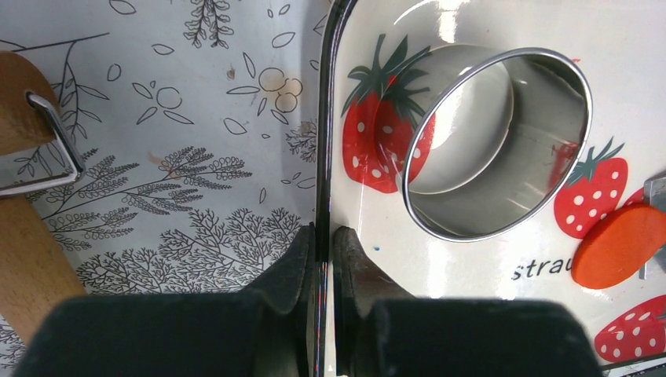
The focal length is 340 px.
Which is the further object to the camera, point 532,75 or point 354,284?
point 532,75

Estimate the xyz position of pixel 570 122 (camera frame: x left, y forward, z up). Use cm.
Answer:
(-9.3, 13.2, 2.7)

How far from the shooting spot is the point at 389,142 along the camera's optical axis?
0.430 ft

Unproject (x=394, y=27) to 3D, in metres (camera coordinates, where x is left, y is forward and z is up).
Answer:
(-0.021, 0.120, 0.059)

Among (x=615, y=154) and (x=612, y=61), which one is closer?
(x=612, y=61)

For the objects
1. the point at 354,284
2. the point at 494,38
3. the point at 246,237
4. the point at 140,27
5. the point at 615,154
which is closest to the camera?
the point at 354,284

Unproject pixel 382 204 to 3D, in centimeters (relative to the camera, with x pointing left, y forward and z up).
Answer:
(-2.2, 15.7, -0.6)

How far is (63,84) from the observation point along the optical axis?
109 mm

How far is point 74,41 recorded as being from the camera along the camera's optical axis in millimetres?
105

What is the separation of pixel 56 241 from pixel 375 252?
0.137 metres

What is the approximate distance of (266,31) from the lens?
0.115m

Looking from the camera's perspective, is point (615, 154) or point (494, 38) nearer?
point (494, 38)

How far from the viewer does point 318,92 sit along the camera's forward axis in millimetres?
128

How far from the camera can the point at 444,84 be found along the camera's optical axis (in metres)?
0.120

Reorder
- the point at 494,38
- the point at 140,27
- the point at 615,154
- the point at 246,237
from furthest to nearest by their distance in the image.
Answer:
the point at 615,154 > the point at 246,237 > the point at 494,38 > the point at 140,27

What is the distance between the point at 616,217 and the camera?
0.194 metres

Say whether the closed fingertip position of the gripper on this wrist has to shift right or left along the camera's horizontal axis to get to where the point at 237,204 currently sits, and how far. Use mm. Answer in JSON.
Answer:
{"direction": "left", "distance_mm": 39}

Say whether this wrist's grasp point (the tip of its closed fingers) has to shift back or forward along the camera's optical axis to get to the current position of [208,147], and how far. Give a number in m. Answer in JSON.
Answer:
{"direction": "back", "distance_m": 0.020}

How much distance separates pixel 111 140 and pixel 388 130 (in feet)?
0.333

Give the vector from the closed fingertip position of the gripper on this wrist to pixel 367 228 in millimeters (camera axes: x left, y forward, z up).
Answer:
(-18, 12, 1)

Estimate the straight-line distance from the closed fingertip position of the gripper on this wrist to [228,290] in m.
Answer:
0.059

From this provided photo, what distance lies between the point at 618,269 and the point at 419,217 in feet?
0.575

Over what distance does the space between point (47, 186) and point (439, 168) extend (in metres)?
0.154

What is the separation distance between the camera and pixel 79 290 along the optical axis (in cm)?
13.1

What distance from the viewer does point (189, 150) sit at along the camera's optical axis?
12.8cm
